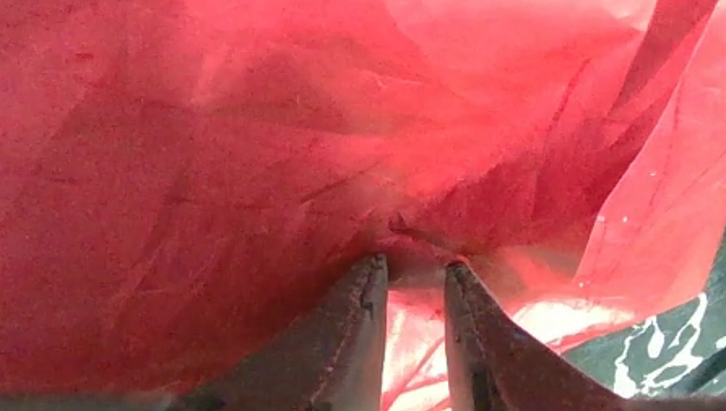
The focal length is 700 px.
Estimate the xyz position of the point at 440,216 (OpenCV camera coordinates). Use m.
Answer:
(0.015, 0.002, 0.134)

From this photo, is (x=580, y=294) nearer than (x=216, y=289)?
No

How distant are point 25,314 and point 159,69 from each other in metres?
0.040

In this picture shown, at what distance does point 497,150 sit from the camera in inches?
4.96

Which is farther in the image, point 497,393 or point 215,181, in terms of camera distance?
point 215,181

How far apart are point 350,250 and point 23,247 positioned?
0.180 ft

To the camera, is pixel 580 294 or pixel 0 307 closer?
pixel 0 307

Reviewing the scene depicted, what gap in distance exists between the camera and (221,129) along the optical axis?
0.346 feet

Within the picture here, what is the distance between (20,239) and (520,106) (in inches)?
3.16

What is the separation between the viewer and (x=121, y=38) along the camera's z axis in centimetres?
9.2

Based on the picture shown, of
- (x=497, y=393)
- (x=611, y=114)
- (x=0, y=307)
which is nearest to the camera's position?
(x=497, y=393)

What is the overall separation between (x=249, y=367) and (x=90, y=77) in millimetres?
42

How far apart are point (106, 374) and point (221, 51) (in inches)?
2.07

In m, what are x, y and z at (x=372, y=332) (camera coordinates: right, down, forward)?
(0.002, 0.023, 0.128)

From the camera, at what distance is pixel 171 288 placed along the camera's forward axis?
0.114 m

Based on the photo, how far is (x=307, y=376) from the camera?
3.39 inches

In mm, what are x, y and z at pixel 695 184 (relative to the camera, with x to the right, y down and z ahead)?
(70, -4, 142)

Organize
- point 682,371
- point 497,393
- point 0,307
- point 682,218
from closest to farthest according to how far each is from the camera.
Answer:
1. point 497,393
2. point 0,307
3. point 682,218
4. point 682,371

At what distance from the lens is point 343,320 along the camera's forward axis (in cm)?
10.7

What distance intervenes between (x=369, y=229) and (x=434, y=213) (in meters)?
0.013

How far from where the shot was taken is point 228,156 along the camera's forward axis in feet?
0.356

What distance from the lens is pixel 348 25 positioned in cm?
10.5

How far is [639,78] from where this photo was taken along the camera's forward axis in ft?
0.401
